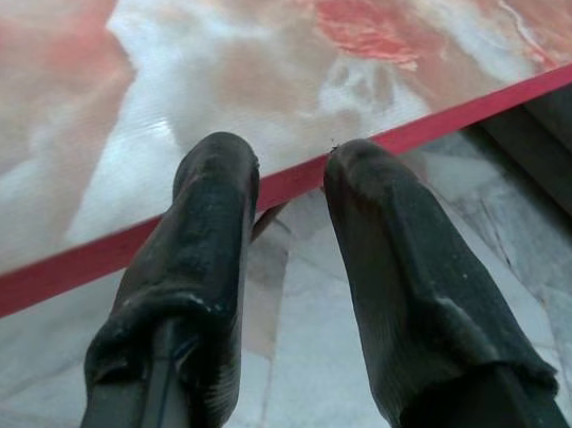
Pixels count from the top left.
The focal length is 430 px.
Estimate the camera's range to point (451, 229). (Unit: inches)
Roughly 3.5 in.
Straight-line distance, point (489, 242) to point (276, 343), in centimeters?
My estimate is 53.8 cm.
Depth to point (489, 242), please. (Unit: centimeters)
Estimated at 97.6 cm.
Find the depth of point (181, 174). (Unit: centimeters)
Somewhere near 8.5 cm.
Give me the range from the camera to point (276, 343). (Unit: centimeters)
82.8 cm.
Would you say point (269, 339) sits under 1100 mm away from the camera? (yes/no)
Yes
